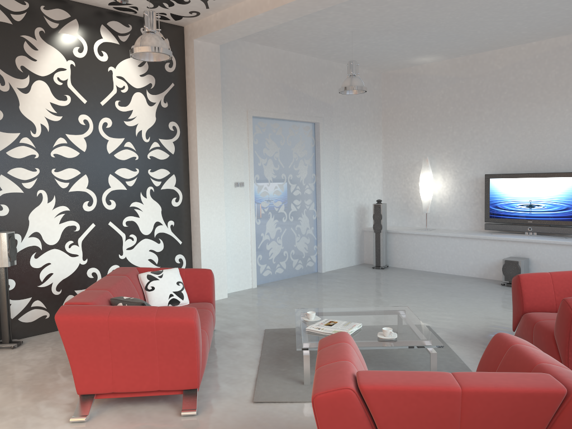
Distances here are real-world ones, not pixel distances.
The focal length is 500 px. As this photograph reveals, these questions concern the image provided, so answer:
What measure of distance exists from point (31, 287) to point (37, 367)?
1.13 metres

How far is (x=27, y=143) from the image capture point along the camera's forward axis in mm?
5001

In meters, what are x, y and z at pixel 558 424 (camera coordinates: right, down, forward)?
(1.04, 0.80, 1.90)

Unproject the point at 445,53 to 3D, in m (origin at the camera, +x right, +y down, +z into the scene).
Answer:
(2.55, -2.56, 7.91)

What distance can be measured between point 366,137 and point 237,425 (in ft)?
21.9

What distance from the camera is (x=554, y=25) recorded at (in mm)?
6529

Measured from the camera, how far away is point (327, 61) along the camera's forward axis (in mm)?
8156

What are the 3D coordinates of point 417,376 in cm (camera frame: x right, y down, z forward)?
(53, 66, 201)

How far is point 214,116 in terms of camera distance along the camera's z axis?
636cm

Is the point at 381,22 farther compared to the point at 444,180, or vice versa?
the point at 444,180

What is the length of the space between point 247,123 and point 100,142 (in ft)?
7.15

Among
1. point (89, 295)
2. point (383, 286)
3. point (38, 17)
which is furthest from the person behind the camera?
point (383, 286)

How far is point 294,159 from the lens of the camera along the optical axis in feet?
25.7

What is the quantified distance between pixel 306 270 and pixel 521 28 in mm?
4652

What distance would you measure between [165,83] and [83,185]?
162cm

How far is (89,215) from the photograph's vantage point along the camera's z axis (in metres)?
5.47

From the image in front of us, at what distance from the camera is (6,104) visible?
4.86 meters

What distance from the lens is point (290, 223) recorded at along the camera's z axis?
25.6 ft

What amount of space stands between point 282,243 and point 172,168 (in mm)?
2285

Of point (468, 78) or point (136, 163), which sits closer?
point (136, 163)

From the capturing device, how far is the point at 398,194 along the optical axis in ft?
30.0

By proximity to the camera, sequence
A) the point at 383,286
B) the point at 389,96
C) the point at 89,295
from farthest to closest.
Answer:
the point at 389,96
the point at 383,286
the point at 89,295

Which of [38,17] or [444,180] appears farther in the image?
[444,180]
